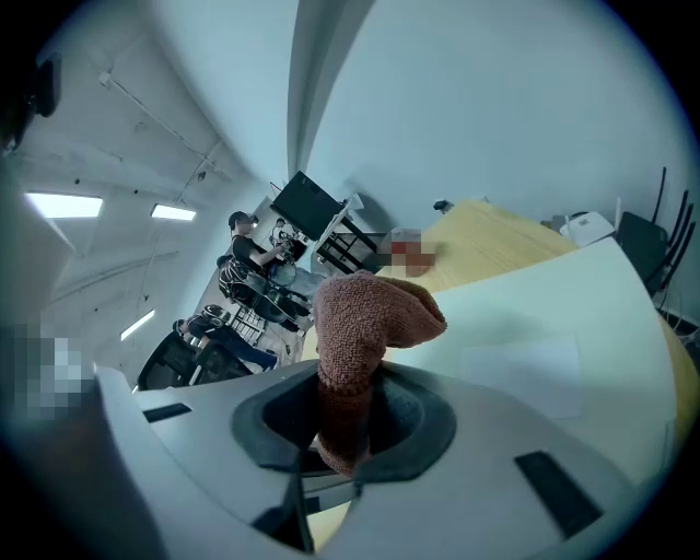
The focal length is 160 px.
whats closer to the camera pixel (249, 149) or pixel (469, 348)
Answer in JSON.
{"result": "pixel (469, 348)"}
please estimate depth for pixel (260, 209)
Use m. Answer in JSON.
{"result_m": 3.90}
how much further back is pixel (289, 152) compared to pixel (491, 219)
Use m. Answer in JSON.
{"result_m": 1.13}
